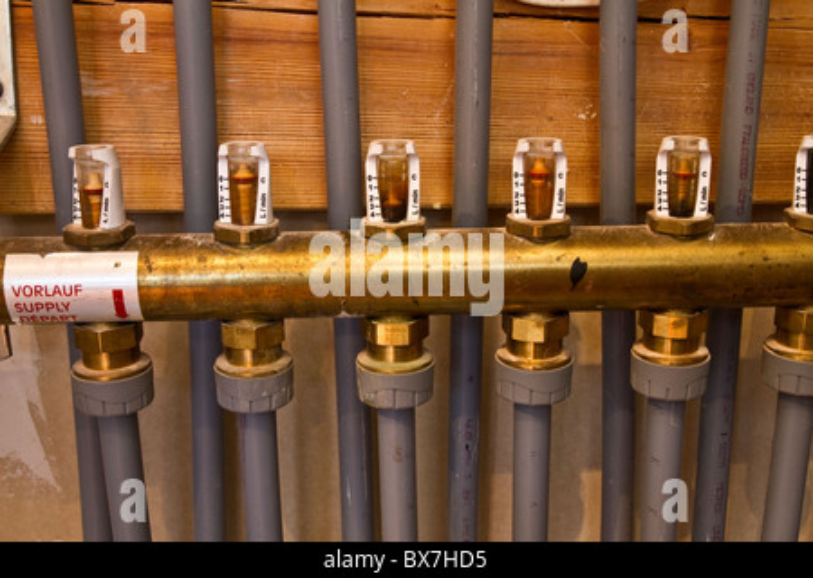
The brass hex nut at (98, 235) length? Approximately 2.7 cm.
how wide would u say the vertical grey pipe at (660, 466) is Approximately 1.5 cm.
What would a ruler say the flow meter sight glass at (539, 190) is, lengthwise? Approximately 3.7 cm.
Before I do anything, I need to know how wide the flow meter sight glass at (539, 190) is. Approximately 1.9 cm.
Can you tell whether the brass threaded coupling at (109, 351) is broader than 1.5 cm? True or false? True.
